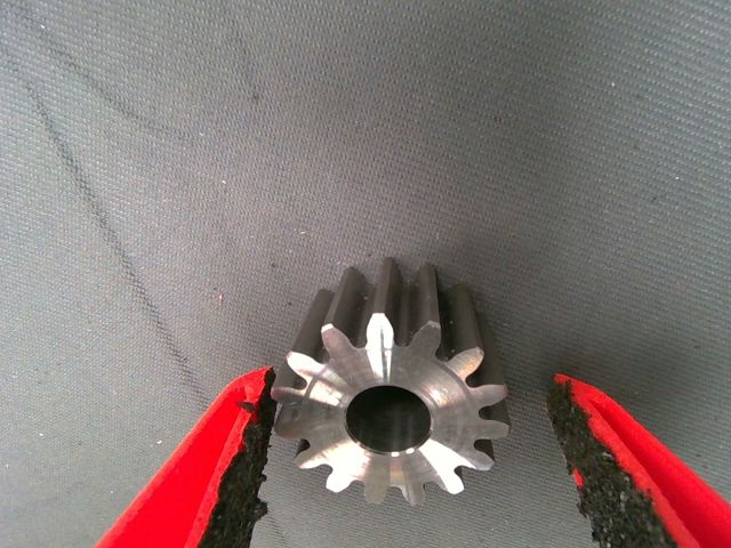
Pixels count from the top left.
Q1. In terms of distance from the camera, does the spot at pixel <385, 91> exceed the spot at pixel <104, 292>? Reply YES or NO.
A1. NO.

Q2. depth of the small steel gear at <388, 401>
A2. 8.9 centimeters or so.

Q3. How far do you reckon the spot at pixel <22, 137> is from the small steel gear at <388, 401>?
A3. About 9.3 centimeters.

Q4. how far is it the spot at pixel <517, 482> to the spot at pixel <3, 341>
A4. About 14.0 centimeters, straight-line.

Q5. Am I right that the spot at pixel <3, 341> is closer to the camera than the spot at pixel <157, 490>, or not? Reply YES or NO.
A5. NO.

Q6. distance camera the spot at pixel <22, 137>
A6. 9.1 centimeters from the camera.

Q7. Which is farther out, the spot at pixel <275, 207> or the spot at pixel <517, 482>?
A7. That's the spot at pixel <517, 482>.

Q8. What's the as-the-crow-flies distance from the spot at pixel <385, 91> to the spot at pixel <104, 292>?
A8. It's about 7.9 centimeters.

